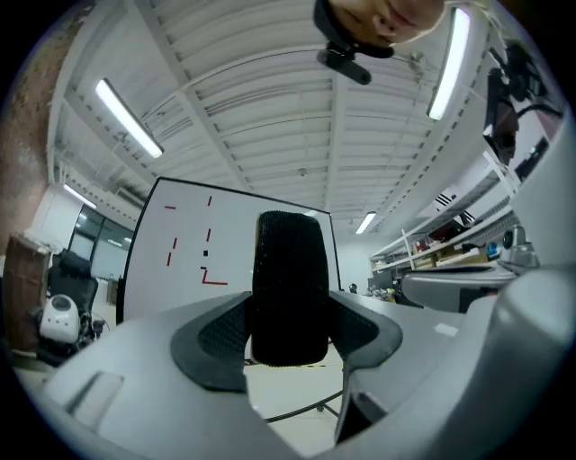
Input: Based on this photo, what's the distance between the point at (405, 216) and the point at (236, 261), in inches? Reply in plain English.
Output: The estimated distance from the point at (236, 261) to the point at (405, 216) is 177.2 inches.
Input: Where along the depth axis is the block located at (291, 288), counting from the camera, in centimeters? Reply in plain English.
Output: Relative to the camera, the block located at (291, 288) sits at a depth of 9.6 centimeters.
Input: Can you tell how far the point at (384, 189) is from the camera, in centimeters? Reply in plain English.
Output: The distance from the camera to the point at (384, 189) is 252.7 centimeters.
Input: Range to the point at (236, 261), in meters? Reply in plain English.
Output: The point at (236, 261) appears at a camera distance of 0.637 meters.
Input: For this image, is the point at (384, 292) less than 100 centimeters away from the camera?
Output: No
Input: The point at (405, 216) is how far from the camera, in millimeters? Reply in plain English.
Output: From the viewpoint of this photo, the point at (405, 216) is 3204 millimeters away.
